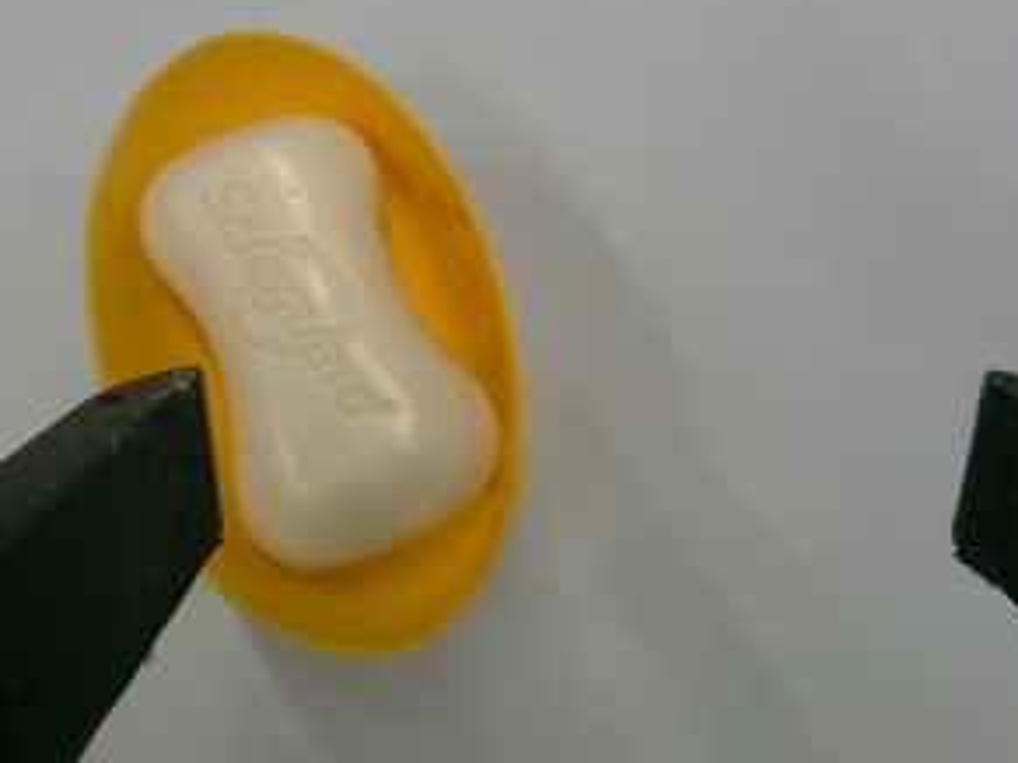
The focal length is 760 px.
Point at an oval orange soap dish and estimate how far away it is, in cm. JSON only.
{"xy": [470, 292], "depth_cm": 15.6}
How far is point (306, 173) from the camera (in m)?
0.150
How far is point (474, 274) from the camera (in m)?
0.154
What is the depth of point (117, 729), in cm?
17.2
